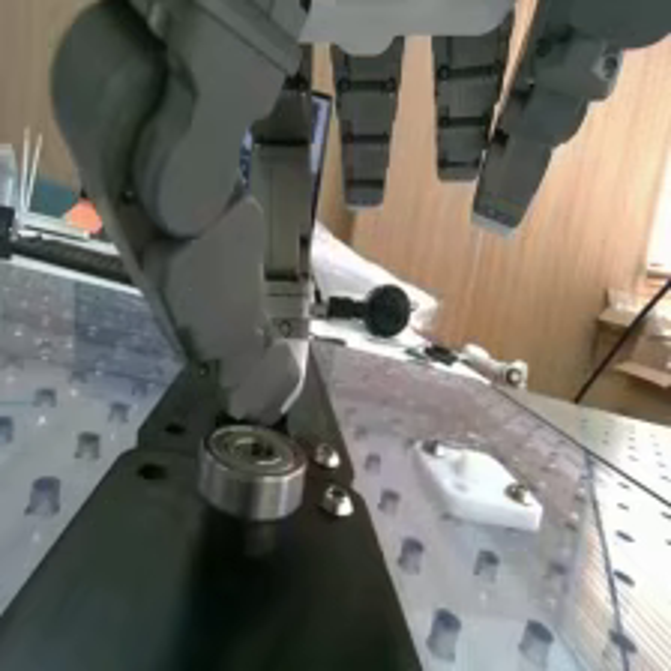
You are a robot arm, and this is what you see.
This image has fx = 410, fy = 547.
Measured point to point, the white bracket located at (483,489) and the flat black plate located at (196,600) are 4.4in apart.
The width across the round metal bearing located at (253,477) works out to 0.9in.
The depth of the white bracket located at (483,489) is 6.0in.
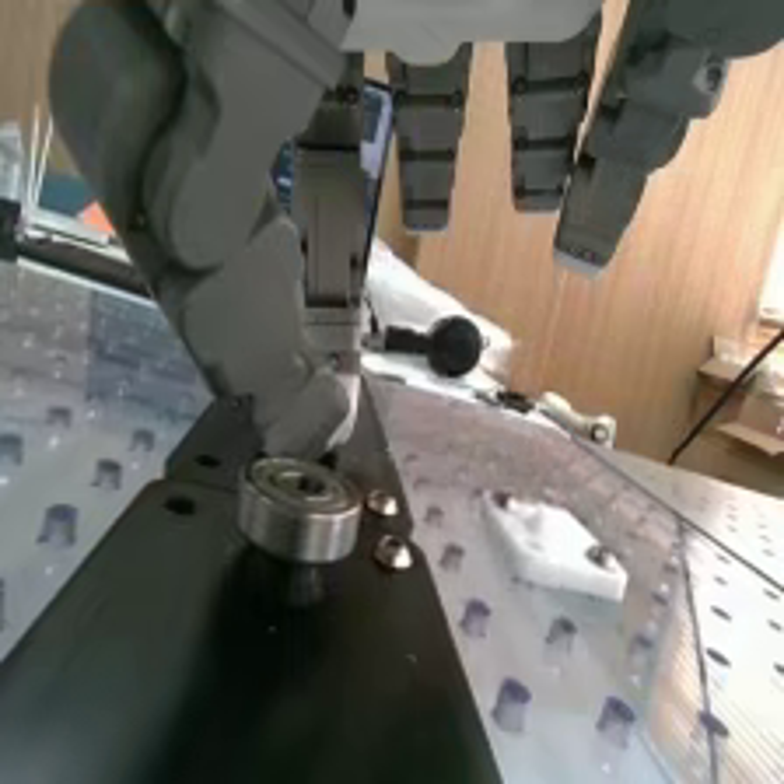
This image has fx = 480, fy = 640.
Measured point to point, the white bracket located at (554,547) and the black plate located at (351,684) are 3.9in apart.
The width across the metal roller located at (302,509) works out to 0.9in.
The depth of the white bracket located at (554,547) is 6.1in.
